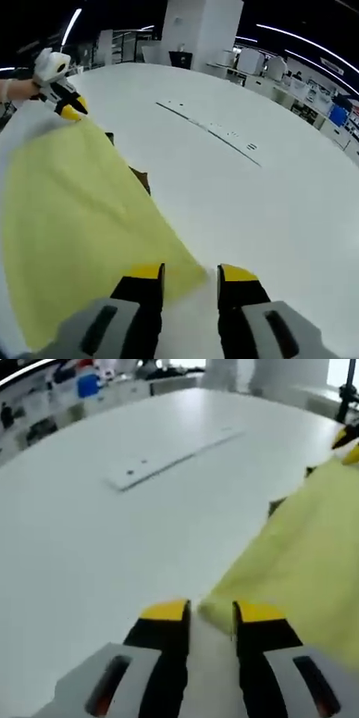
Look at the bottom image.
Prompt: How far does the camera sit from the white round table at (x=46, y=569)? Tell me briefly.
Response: Depth: 17.3 centimetres.

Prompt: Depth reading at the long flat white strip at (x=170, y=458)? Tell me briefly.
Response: About 28.6 centimetres from the camera.

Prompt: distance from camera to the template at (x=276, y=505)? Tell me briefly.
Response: Estimated at 18.9 centimetres.

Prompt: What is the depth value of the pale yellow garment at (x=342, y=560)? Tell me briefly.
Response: Its depth is about 13.6 centimetres.

